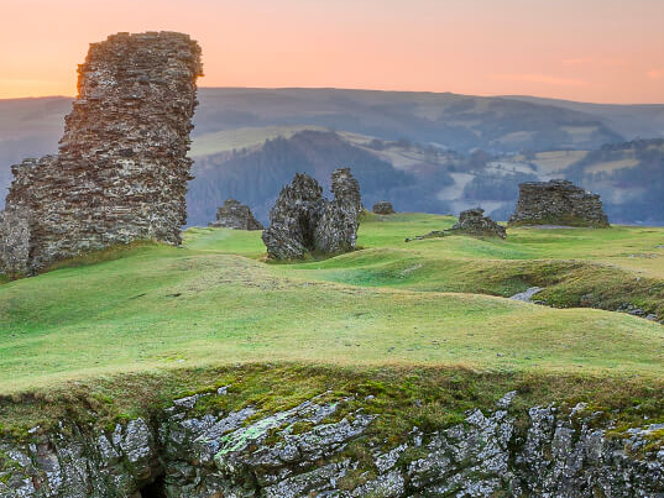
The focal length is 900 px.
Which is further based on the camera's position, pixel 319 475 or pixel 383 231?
pixel 383 231

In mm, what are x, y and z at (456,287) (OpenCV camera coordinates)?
(2960, 942, 24380)

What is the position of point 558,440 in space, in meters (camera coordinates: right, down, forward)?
(2.64, 2.34, 12.21)

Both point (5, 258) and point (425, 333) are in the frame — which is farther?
point (5, 258)

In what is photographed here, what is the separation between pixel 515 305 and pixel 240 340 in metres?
5.58

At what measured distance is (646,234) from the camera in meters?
43.7

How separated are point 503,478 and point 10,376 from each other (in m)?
7.29

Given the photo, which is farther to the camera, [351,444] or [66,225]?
[66,225]

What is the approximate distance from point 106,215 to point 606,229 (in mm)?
27454

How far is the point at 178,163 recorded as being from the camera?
32293mm

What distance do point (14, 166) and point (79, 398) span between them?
88.6 ft

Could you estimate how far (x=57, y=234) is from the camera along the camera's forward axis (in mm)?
30444

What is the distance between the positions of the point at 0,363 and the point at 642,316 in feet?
46.5

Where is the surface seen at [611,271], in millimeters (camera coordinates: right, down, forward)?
(6627, 494, 24623)

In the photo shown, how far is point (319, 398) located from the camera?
12146 millimetres

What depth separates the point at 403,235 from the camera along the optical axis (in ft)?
155

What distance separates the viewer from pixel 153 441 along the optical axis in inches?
487

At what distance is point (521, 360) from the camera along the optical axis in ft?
45.7

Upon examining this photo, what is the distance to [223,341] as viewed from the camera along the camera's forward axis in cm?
1579

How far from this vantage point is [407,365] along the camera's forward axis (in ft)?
43.3

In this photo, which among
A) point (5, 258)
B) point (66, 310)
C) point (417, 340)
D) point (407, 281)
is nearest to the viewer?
point (417, 340)

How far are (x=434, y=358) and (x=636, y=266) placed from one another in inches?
596

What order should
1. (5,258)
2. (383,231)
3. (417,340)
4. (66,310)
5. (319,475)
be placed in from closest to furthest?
(319,475) → (417,340) → (66,310) → (5,258) → (383,231)
